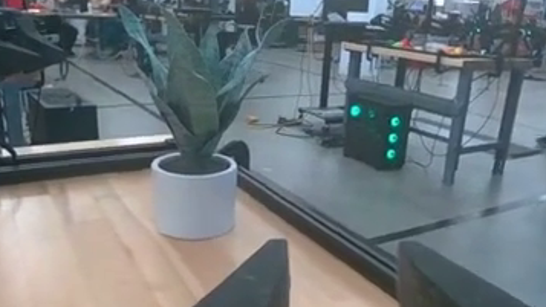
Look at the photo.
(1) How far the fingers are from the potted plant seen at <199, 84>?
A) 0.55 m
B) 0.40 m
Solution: B
